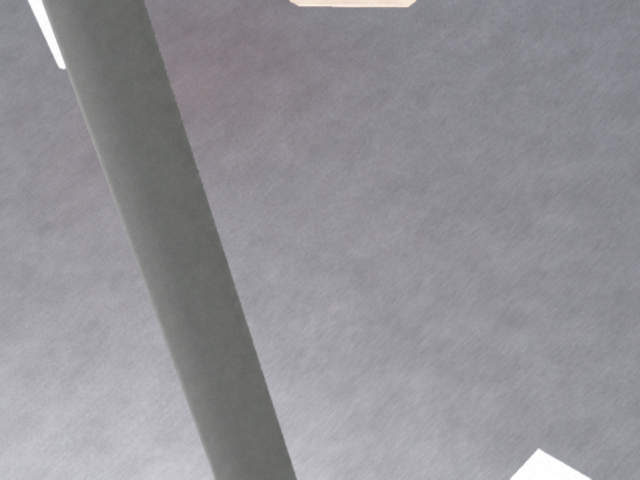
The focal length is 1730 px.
1. Which sits in front relative to the camera, the spot at pixel (162, 191) or the spot at pixel (549, 253)?
the spot at pixel (162, 191)
2. What's the camera's distance to the spot at pixel (276, 474)?
The spot at pixel (276, 474) sits about 97.8cm away.
3. Determine whether the spot at pixel (72, 6) is located at a distance greater than 60cm from the camera. Yes or no?
Yes.
4. Work out which of the spot at pixel (286, 474) and the spot at pixel (474, 380) is closer to the camera.
The nearer one is the spot at pixel (286, 474).
5. distance camera the spot at pixel (531, 188)
Close to 238.9cm.
6. So how far is the spot at pixel (549, 253) from the spot at pixel (162, 191)?
Looks like 150.1cm.
